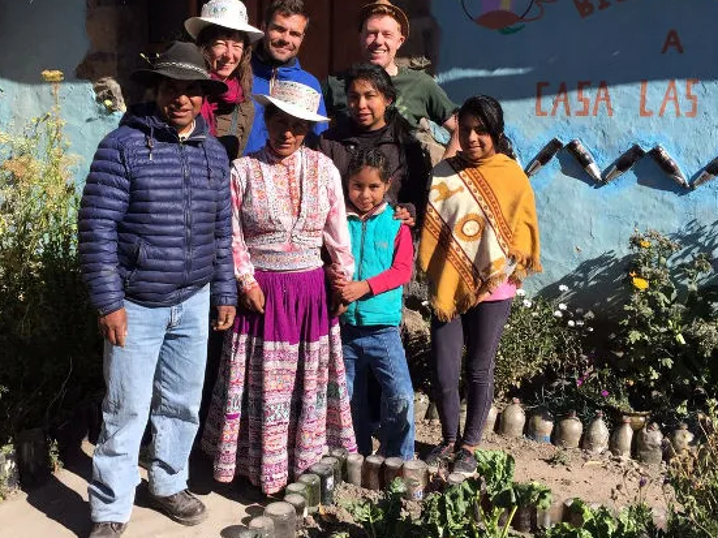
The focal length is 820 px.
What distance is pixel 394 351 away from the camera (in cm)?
352

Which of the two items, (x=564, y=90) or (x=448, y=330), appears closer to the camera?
(x=448, y=330)

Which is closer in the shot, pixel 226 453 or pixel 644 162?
pixel 226 453

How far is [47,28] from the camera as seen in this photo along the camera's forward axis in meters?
6.33

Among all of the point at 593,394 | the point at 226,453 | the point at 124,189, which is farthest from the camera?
the point at 593,394

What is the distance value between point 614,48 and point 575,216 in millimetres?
990

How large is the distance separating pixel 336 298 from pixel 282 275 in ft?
0.84

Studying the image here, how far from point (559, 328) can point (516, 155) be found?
3.59 feet

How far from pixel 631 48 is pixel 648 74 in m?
0.18

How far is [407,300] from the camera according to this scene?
5.12 m

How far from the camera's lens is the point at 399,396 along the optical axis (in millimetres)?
3549

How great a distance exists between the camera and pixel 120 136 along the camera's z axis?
9.21 ft

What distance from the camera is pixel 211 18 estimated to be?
342 centimetres

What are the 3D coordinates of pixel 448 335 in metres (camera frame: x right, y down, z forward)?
(0.39, 0.29, 3.61)

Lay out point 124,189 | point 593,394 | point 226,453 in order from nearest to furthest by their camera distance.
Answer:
point 124,189 → point 226,453 → point 593,394

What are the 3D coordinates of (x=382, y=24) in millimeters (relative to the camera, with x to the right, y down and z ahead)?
(107, -1122, 3736)

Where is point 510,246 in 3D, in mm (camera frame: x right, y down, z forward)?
(646, -96, 3566)

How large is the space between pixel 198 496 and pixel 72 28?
4224 mm

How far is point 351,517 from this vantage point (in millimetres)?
3332

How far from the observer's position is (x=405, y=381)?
11.7ft

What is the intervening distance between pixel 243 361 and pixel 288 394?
0.23 m

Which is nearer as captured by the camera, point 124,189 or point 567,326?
point 124,189

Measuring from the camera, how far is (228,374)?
134 inches
